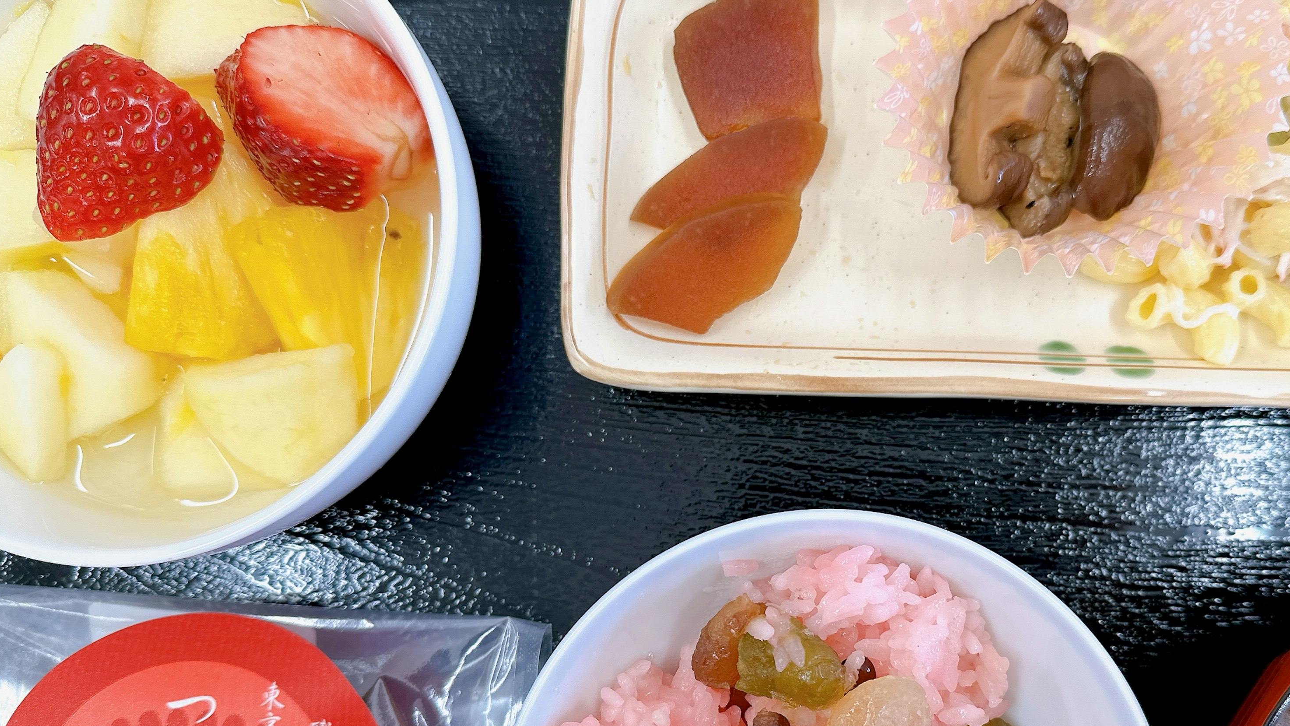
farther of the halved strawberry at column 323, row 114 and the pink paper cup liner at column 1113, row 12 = the pink paper cup liner
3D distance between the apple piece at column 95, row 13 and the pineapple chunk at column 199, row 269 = 47 millimetres
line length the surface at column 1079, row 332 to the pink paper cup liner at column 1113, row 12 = 64 millimetres
